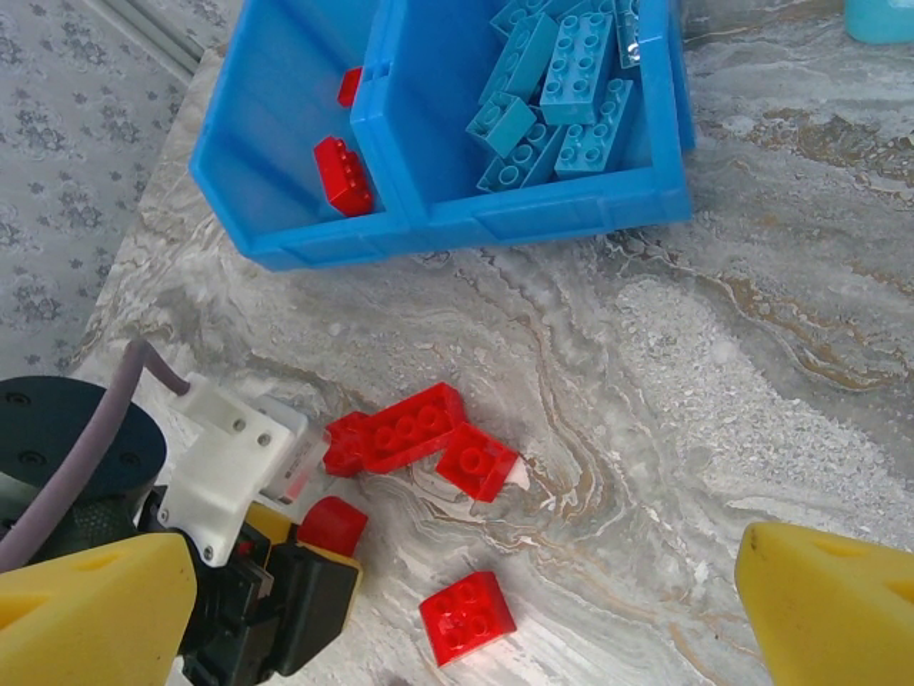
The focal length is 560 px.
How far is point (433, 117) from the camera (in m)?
0.333
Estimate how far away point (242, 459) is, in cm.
24.1
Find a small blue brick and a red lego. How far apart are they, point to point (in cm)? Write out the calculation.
Small blue brick: at (579, 67), depth ~ 31.8 cm
Red lego: at (467, 615), depth ~ 27.8 cm
Difference in the image plane ~ 30.1 cm
Depth difference = 31.8 - 27.8 = 4.0 cm
Distance = sqrt(difference in the image plane**2 + depth difference**2) = sqrt(30.1**2 + 4.0**2) = 30.4 cm
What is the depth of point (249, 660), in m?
0.243
